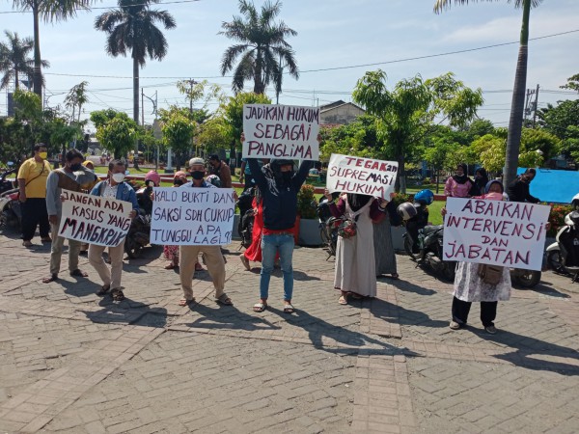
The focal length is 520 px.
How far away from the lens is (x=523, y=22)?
12555 millimetres

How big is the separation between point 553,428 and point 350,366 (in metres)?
1.74

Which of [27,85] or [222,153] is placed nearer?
[222,153]

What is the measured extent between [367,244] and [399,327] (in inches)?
50.0

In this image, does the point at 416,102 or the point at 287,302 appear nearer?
the point at 287,302

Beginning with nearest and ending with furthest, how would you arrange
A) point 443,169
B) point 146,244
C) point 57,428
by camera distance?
point 57,428
point 146,244
point 443,169

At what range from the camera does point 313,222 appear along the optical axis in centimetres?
1095

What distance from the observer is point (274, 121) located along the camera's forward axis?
6.61 meters

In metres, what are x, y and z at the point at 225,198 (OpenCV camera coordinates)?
(-0.82, -0.24, 6.65)

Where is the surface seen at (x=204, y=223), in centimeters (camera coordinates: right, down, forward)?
(-108, 8, 652)

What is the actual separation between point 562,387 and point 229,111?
25.5m

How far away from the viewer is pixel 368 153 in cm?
2353

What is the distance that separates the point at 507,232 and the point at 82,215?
531 centimetres

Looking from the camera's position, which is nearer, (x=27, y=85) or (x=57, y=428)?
(x=57, y=428)

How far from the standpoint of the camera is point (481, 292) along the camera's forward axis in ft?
19.0

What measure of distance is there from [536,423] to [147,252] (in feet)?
25.2

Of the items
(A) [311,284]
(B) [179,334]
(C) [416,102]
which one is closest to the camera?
(B) [179,334]

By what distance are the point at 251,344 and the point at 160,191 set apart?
2.42 metres

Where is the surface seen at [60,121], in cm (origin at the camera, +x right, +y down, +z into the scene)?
(-950, -398, 2145)

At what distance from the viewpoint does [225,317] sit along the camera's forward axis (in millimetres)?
6180

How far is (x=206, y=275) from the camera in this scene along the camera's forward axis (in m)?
8.14

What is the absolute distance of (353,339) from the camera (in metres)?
5.58

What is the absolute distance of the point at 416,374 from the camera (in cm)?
477
